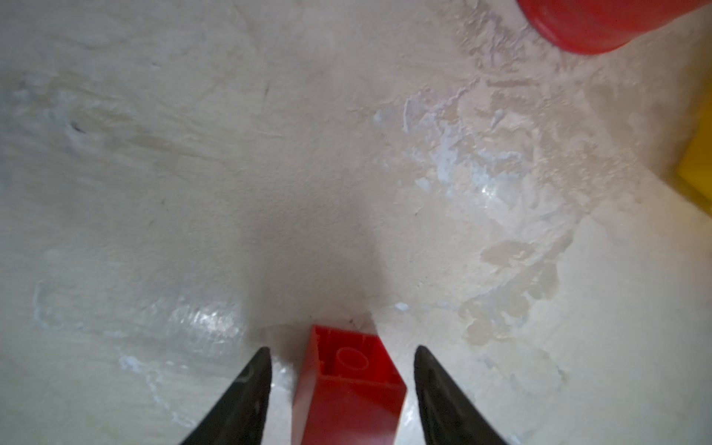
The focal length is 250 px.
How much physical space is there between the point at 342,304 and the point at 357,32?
0.353 ft

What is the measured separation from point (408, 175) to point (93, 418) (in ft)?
0.510

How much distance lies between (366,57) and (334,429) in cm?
12.6

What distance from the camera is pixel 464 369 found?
123 millimetres

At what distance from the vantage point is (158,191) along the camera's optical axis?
9.4 centimetres

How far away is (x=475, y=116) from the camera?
0.114 metres

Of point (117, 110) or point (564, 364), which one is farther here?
point (564, 364)

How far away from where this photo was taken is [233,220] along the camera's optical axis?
0.100 m

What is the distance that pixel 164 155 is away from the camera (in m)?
0.094

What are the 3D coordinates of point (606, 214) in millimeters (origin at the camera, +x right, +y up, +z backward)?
(139, 0, -131)

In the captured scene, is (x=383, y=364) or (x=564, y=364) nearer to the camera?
(x=383, y=364)

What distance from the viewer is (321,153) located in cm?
10.4

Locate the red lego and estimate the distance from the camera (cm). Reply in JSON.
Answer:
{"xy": [347, 401], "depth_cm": 7.5}

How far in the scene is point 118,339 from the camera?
9.6cm

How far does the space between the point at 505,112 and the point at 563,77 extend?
35 millimetres

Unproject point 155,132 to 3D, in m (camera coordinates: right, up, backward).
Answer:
(-0.069, 0.028, -0.093)

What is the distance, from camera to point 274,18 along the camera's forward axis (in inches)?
3.81

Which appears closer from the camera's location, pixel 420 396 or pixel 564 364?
pixel 420 396
